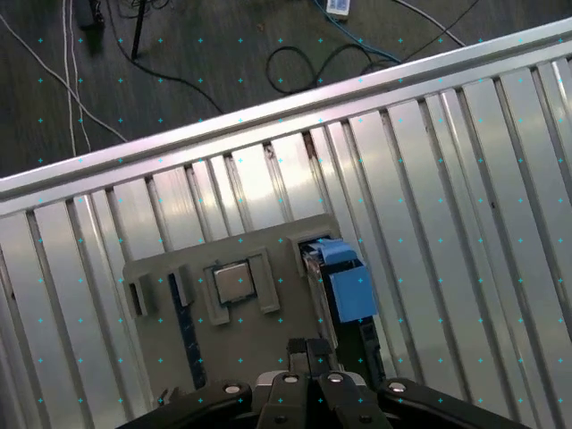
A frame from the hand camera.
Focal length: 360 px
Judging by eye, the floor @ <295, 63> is one hundred twenty centimetres from the camera.
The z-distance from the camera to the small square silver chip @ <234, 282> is thirty-two centimetres.
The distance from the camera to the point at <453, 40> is one hundred twenty-two centimetres.
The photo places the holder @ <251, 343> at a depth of thirty-three centimetres.
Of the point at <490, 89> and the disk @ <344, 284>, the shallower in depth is the disk @ <344, 284>.
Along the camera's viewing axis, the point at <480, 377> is thirty-four centimetres out.
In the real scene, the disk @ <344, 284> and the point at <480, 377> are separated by twenty-six centimetres, point to point.
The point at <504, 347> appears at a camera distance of thirty-five centimetres.
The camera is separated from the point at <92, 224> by thirty-four centimetres.
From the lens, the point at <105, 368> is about thirty-four centimetres away.
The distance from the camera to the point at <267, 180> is thirty-five centimetres.
